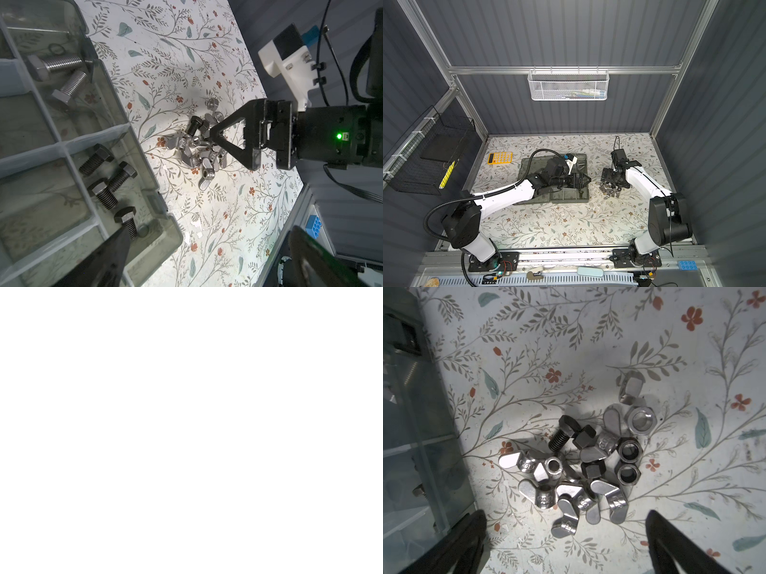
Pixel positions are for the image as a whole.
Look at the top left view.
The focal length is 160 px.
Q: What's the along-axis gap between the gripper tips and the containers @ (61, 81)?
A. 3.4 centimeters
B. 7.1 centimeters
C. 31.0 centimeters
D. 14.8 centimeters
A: D.
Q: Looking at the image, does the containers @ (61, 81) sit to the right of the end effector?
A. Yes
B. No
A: B.
